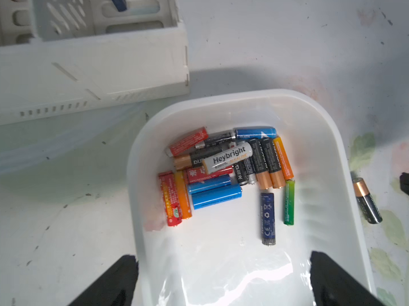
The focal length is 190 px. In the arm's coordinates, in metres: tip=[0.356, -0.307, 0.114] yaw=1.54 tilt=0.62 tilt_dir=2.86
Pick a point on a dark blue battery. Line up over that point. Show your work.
Dark blue battery: at (267, 218)
Where the gripper would land: (206, 213)
Error right in the picture ≈ 0.059 m
Error up in the picture ≈ -0.005 m
Picture right, in the arm's axes = (cos(yaw), sin(yaw)) = (cos(1.54), sin(1.54)) = (0.031, 1.000)
Picture up, in the arm's axes = (-sin(yaw), cos(yaw)) = (-1.000, 0.031)
Move = error right × picture right + error up × picture up = 0.059 × (0.031, 1.000) + (-0.005) × (-1.000, 0.031) = (0.007, 0.059) m
Target = tip + move = (0.356, -0.307) + (0.007, 0.059) = (0.363, -0.248) m
Length of the move = √(0.007² + 0.059²) = 0.059 m
Lined up already (within 0.02 m)? 0.059 ≥ 0.02, so no
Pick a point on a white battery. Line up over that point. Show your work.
White battery: at (227, 156)
Where the gripper would land: (206, 213)
Error right in the picture ≈ 0.016 m
Error up in the picture ≈ 0.052 m
Picture right, in the arm's axes = (cos(yaw), sin(yaw)) = (cos(1.54), sin(1.54)) = (0.031, 1.000)
Picture up, in the arm's axes = (-sin(yaw), cos(yaw)) = (-1.000, 0.031)
Move = error right × picture right + error up × picture up = 0.016 × (0.031, 1.000) + 0.052 × (-1.000, 0.031) = (-0.052, 0.018) m
Target = tip + move = (0.356, -0.307) + (-0.052, 0.018) = (0.304, -0.289) m
Length of the move = √((-0.052)² + 0.018²) = 0.055 m
Lined up already (within 0.02 m)? 0.055 ≥ 0.02, so no
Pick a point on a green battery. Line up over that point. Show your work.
Green battery: at (288, 201)
Where the gripper would land: (206, 213)
Error right in the picture ≈ 0.084 m
Error up in the picture ≈ 0.010 m
Picture right, in the arm's axes = (cos(yaw), sin(yaw)) = (cos(1.54), sin(1.54)) = (0.031, 1.000)
Picture up, in the arm's axes = (-sin(yaw), cos(yaw)) = (-1.000, 0.031)
Move = error right × picture right + error up × picture up = 0.084 × (0.031, 1.000) + 0.010 × (-1.000, 0.031) = (-0.007, 0.084) m
Target = tip + move = (0.356, -0.307) + (-0.007, 0.084) = (0.349, -0.223) m
Length of the move = √((-0.007)² + 0.084²) = 0.084 m
Lined up already (within 0.02 m)? 0.084 ≥ 0.02, so no
